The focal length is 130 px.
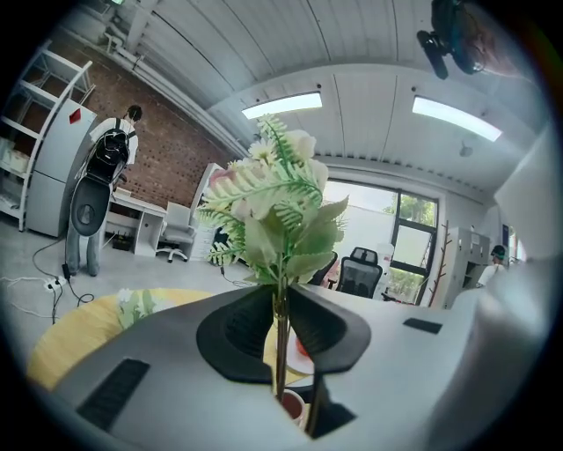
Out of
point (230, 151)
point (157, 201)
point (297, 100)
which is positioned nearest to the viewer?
point (297, 100)

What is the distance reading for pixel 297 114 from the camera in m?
1.782

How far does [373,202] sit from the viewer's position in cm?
245.2

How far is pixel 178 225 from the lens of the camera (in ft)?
6.267

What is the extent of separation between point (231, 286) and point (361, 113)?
3.074m

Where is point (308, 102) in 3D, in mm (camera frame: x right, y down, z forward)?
(327, -1385, 1220)

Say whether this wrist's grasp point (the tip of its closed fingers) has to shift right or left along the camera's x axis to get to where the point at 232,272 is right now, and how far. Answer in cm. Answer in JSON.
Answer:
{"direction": "left", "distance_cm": 87.7}

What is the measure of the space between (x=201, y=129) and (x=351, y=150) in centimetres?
294.5

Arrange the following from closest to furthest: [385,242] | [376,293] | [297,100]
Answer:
1. [297,100]
2. [376,293]
3. [385,242]

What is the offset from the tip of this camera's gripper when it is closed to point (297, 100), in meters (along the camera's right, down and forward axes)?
(0.199, -1.476, 1.127)

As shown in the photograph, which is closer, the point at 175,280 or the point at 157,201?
the point at 175,280

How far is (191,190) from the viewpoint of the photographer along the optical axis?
228.4 cm

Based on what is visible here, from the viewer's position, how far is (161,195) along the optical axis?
181.7 centimetres

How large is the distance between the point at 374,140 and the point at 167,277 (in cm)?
355.6

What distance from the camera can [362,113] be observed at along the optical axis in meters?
1.328

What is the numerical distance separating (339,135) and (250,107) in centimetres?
148.8

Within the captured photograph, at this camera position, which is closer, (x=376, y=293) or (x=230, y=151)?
(x=376, y=293)

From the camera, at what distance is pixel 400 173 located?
73.47 inches

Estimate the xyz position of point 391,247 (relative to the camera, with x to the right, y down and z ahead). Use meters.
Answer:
(1.649, 0.396, 1.619)

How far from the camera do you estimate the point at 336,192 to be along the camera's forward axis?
2829 millimetres

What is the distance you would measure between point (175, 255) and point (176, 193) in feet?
3.688

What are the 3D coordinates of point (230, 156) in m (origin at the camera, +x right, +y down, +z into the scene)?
(-1.182, -1.564, 2.893)

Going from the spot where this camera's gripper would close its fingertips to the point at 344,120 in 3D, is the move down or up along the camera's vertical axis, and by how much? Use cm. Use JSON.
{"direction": "up", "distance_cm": 156.7}

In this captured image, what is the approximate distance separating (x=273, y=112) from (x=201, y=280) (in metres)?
2.513

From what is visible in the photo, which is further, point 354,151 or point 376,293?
point 354,151

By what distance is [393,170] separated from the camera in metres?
1.929

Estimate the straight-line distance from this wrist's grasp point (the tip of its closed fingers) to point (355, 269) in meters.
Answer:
1.639
